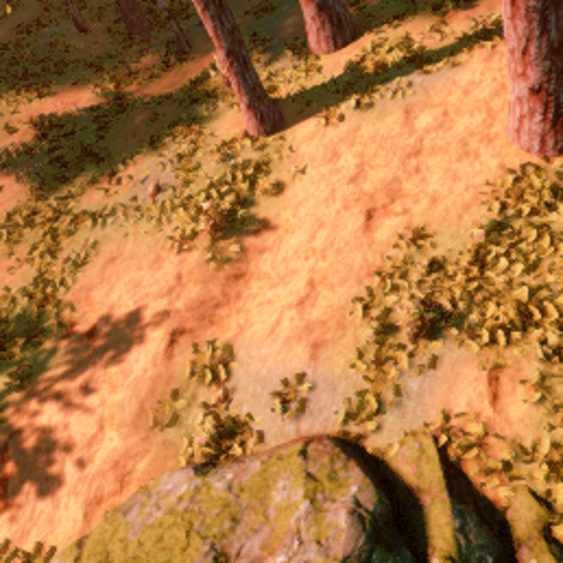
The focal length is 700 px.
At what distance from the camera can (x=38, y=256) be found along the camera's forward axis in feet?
54.9

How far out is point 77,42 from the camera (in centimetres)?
2596

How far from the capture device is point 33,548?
12401 mm

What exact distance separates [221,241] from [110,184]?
14.5 ft

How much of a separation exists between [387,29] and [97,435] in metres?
11.2

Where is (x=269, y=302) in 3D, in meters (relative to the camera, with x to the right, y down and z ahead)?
(-0.13, 0.30, 13.40)

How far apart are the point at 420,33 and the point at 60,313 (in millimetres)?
10141

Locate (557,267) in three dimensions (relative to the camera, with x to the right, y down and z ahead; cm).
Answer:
(456, -25, 1100)

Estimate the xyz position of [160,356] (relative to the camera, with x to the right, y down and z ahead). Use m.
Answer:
(-2.06, 1.24, 13.41)

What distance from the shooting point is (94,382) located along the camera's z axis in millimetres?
13730

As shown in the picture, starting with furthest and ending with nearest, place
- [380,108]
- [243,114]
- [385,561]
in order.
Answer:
[243,114]
[380,108]
[385,561]

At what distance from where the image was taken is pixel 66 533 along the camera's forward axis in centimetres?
1234

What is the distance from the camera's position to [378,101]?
15238 mm

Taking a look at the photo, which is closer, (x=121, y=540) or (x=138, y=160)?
(x=121, y=540)

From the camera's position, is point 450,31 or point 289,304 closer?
point 289,304

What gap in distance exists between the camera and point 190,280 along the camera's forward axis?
14369 millimetres

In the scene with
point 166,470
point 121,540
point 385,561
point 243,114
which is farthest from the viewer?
point 243,114

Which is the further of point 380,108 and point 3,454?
point 380,108

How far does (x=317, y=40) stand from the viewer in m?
17.4

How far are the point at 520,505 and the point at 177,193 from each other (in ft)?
32.9

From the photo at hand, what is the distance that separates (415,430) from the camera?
10431 mm

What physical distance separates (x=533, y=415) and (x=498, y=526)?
158 centimetres

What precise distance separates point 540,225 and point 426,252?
205cm
